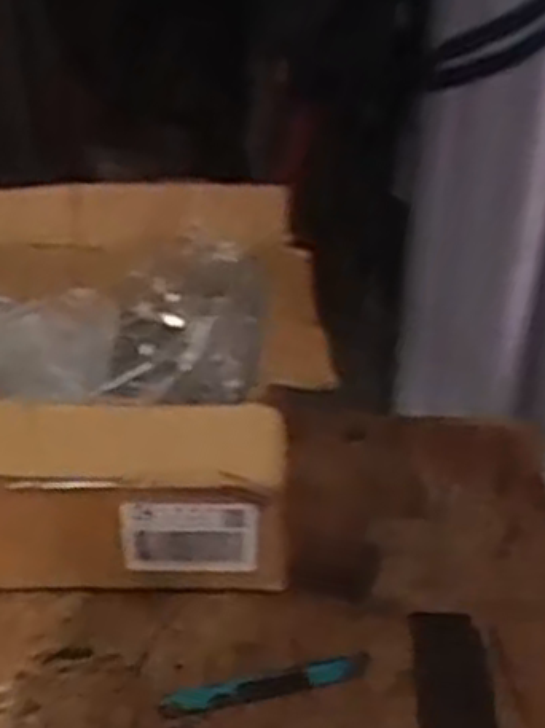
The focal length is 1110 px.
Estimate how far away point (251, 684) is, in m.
0.835
